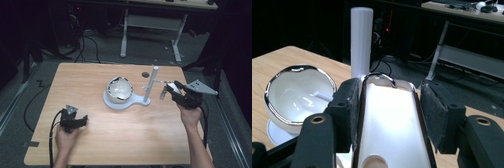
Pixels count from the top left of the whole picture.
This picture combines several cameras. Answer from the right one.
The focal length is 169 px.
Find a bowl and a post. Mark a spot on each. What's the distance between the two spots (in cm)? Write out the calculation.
Bowl: pixel (299, 96), depth ≈ 36.3 cm
Post: pixel (361, 40), depth ≈ 15.8 cm
Offset in the image plane ≈ 16.5 cm
Depth offset = 36.3 - 15.8 = 20.5 cm
Distance = √(offset in the image plane² + depth offset²) = √(16.5² + 20.5²) = 26.3 cm
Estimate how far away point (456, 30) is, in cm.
164.8
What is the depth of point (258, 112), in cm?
38.8
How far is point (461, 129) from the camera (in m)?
0.071
